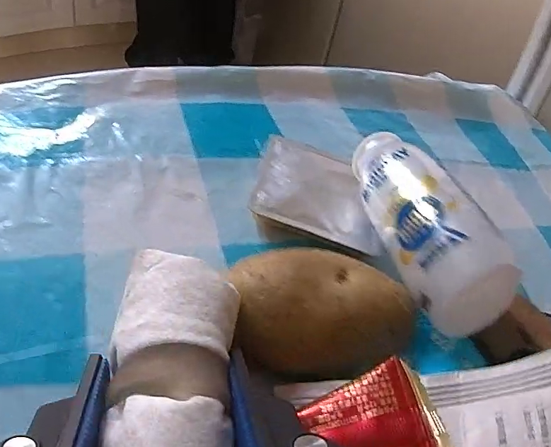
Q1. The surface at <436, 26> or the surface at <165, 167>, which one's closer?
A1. The surface at <165, 167>

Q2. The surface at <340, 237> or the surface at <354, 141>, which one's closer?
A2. The surface at <340, 237>

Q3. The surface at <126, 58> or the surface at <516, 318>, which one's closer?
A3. The surface at <516, 318>

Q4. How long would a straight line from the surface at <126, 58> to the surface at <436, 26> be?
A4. 101.9cm

